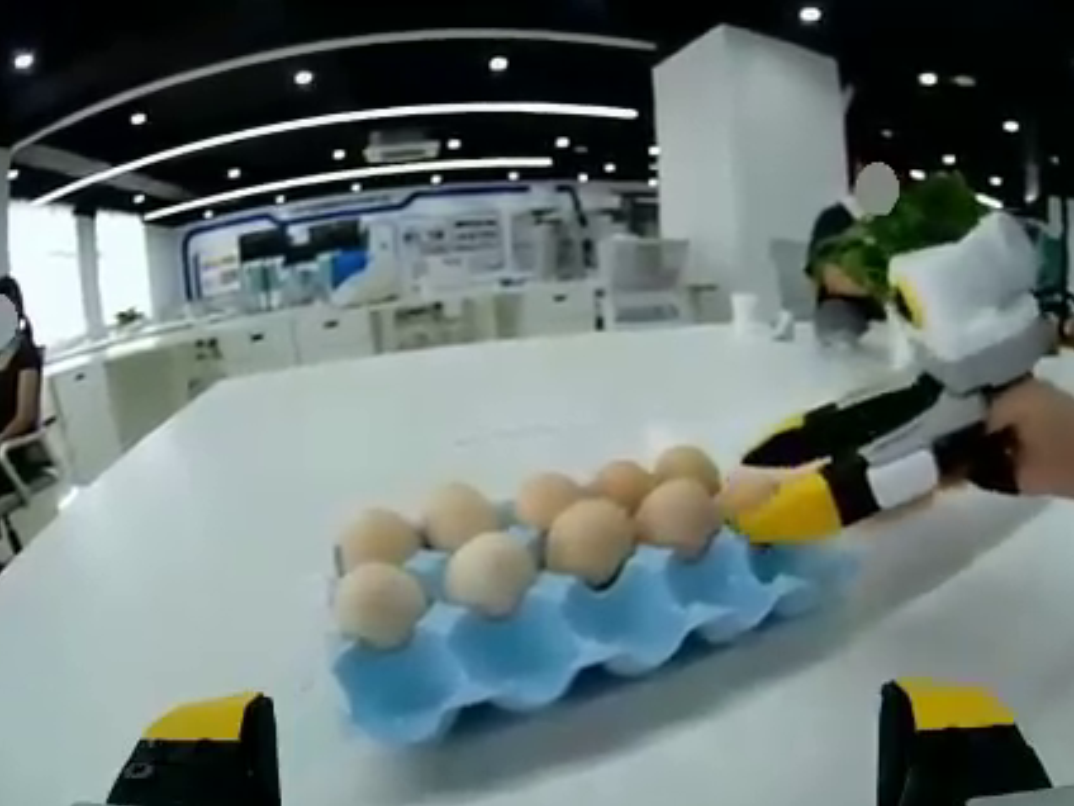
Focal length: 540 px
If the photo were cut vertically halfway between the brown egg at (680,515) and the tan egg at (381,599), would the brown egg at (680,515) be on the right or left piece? right
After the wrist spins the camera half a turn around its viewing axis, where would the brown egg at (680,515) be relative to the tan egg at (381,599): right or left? left
